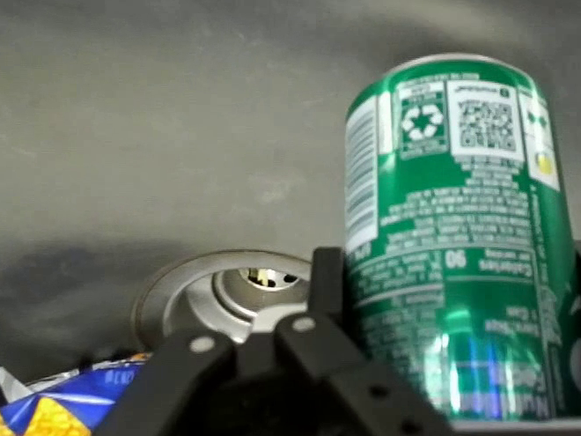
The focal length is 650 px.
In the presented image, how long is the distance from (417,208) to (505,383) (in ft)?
0.138

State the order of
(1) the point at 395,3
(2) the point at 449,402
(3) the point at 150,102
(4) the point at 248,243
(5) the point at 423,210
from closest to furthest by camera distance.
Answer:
(2) the point at 449,402
(5) the point at 423,210
(1) the point at 395,3
(3) the point at 150,102
(4) the point at 248,243

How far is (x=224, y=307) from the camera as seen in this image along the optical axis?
0.903 feet

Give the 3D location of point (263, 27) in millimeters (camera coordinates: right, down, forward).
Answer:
(-8, -56, 192)

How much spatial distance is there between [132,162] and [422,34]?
0.107m

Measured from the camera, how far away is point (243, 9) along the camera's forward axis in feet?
0.619

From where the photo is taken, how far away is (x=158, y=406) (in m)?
0.101

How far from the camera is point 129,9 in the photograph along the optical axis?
19.2 cm

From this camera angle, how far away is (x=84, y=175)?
0.233 m

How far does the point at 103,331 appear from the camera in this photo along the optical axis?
285 mm

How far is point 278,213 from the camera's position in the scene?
23.6 cm

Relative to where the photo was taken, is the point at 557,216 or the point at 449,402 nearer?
the point at 449,402

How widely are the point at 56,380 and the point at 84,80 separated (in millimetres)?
142

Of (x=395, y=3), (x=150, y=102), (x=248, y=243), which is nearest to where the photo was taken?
(x=395, y=3)

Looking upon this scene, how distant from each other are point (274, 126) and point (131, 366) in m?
0.114

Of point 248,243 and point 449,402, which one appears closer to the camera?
point 449,402

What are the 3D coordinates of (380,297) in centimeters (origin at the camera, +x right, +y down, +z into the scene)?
(2.0, 1.7, 13.9)

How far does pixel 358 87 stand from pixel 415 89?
4.8 centimetres

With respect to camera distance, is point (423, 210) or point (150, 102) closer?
point (423, 210)

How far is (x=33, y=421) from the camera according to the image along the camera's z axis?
0.255m

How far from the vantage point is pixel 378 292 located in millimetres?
139

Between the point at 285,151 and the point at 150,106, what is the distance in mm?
46

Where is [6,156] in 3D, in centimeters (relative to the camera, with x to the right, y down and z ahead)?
(-9.8, -2.1, 23.0)
